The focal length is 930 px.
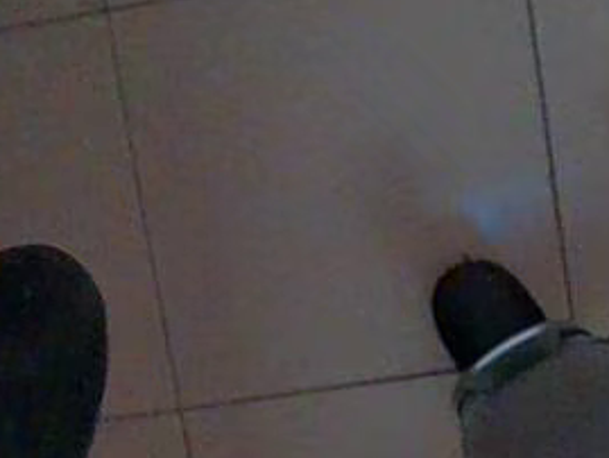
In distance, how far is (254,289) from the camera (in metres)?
0.67

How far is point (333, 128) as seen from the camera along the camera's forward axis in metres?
0.65

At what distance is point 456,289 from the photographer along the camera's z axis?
2.076 feet

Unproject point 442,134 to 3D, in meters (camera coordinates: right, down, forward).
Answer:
(0.097, -0.066, 0.642)

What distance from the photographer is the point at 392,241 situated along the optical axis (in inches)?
25.75

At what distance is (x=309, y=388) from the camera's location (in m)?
0.67

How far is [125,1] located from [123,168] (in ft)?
0.39

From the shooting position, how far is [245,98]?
65.4 centimetres

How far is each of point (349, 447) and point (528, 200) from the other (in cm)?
22.5

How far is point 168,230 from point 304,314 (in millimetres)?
117

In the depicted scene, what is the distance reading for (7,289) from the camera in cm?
9.1

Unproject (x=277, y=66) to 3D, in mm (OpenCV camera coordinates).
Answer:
(-19, -114, 650)

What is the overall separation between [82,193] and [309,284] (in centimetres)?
17.9

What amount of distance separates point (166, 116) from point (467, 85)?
8.47 inches

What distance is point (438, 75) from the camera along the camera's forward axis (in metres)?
0.64

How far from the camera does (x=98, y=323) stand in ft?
0.33

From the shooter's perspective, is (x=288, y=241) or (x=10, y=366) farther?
(x=288, y=241)

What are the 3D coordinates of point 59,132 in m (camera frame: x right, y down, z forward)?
(-0.179, -0.069, 0.673)

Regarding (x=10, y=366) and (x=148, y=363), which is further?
(x=148, y=363)

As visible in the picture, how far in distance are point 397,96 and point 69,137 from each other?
24.0cm
